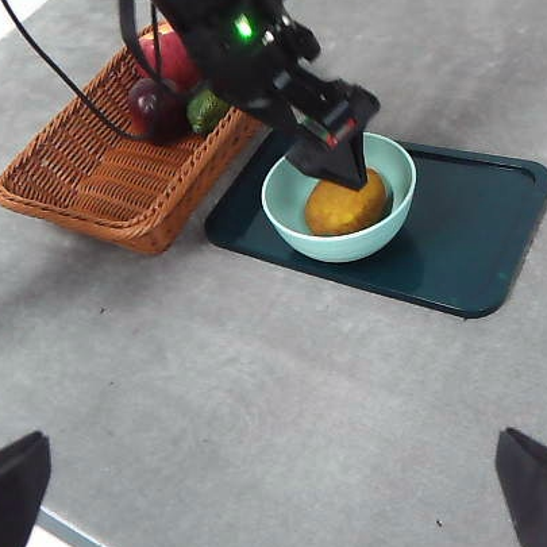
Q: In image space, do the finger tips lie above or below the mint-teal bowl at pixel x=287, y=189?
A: below
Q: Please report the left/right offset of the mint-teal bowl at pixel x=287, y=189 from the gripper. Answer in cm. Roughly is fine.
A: right by 1 cm
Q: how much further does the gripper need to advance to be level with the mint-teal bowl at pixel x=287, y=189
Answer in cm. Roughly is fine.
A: approx. 40 cm
